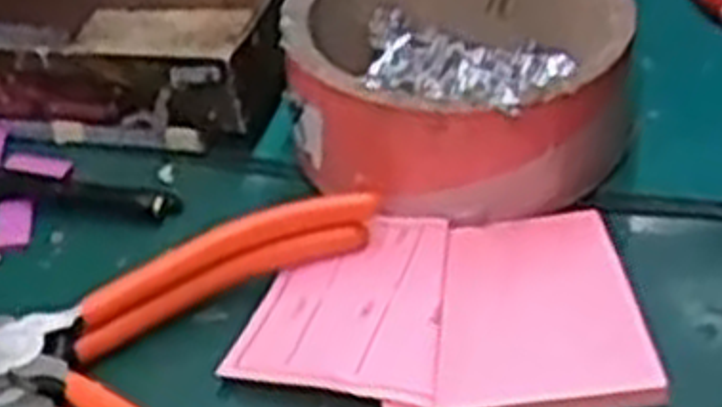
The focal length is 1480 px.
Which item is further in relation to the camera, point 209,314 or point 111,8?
point 111,8

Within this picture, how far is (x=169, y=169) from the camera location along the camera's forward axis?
1.775ft

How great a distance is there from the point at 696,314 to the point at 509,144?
8.2 cm

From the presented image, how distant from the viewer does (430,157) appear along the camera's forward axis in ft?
1.601

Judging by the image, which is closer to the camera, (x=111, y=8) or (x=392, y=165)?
(x=392, y=165)

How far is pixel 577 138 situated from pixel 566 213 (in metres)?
0.027

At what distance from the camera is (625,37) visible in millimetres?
506

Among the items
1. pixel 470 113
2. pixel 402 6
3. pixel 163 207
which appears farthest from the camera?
pixel 402 6

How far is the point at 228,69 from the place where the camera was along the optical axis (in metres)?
0.521

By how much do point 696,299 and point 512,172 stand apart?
74mm

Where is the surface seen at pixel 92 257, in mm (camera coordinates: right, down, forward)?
(-93, 19, 515)

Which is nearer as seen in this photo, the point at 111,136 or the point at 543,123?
the point at 543,123

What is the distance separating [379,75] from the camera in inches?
22.64

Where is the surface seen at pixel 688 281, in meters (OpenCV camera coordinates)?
(0.108, 0.026, 0.485)

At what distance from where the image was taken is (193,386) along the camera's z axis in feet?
1.499

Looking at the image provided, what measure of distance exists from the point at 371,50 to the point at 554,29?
72mm

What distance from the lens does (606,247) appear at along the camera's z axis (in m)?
0.492

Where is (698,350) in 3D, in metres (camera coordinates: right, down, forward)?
(0.106, 0.046, 0.461)

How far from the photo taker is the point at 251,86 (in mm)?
531

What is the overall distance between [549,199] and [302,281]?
3.60 inches

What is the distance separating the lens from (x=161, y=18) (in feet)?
1.847

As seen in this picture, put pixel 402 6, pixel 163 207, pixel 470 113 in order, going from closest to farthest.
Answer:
pixel 470 113 < pixel 163 207 < pixel 402 6

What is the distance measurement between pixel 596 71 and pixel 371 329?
120 mm
